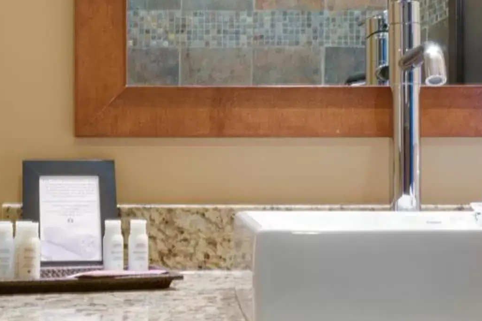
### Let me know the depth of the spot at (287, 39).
Approx. 2.00 m.

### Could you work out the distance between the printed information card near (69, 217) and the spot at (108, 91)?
Approx. 0.17 m.

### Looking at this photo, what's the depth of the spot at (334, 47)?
Approx. 1.99 m.

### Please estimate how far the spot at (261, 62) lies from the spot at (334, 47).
Approx. 0.09 m.

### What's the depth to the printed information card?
Approx. 1.94 m.

